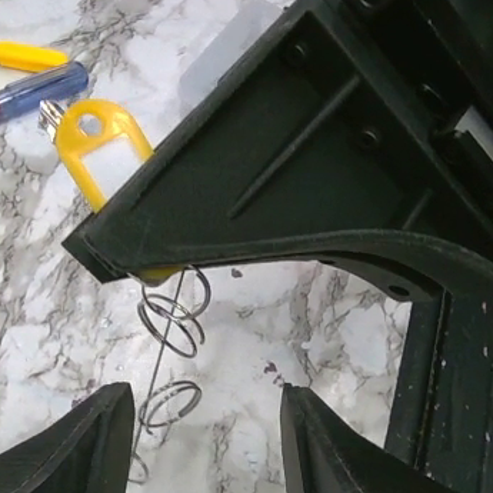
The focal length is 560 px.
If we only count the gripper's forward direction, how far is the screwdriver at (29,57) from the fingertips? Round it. Approx. 39 cm.
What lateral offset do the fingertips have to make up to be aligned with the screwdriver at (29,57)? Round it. Left by 16 cm.
